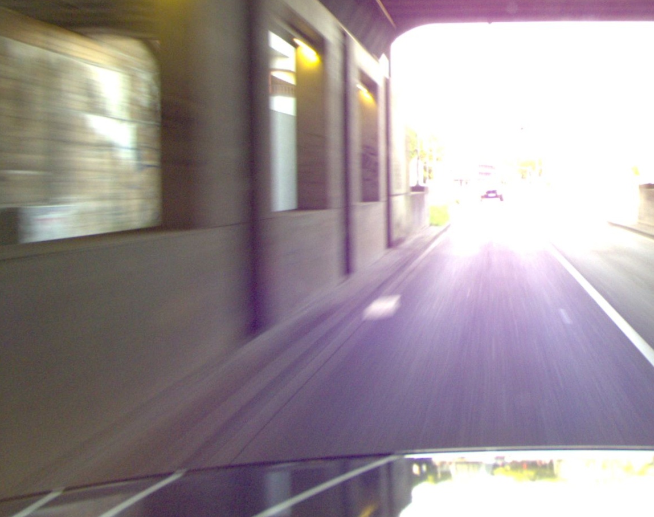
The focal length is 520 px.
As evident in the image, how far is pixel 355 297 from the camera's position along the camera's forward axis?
7.67 meters

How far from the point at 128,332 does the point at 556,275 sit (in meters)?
6.70

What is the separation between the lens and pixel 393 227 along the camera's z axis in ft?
38.6

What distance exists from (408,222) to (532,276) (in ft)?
17.4

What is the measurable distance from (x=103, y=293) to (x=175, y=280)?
694 millimetres

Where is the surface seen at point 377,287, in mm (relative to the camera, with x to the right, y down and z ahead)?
(848, 446, 8418)

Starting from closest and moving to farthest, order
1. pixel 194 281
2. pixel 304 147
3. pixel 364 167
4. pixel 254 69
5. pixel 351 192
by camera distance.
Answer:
pixel 194 281
pixel 254 69
pixel 304 147
pixel 351 192
pixel 364 167

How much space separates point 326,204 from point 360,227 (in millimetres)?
1696

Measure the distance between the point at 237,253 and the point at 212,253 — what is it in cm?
68

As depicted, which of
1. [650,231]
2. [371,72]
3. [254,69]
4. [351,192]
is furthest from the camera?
[650,231]

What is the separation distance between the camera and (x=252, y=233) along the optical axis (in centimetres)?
556

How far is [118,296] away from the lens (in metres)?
3.74

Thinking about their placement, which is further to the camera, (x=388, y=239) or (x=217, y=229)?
(x=388, y=239)

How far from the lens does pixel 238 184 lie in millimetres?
5340

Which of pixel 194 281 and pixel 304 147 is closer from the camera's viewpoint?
pixel 194 281

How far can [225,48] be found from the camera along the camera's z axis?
496 centimetres

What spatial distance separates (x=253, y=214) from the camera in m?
5.50

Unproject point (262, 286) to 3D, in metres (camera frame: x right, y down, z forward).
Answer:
(-0.54, 0.25, 5.52)

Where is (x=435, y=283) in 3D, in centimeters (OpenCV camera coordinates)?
(187, 44, 888)

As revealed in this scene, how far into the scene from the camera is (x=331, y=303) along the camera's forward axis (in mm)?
7407

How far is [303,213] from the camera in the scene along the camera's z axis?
7.55 metres

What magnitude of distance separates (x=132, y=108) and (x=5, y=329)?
2106mm

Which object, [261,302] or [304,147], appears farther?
[304,147]
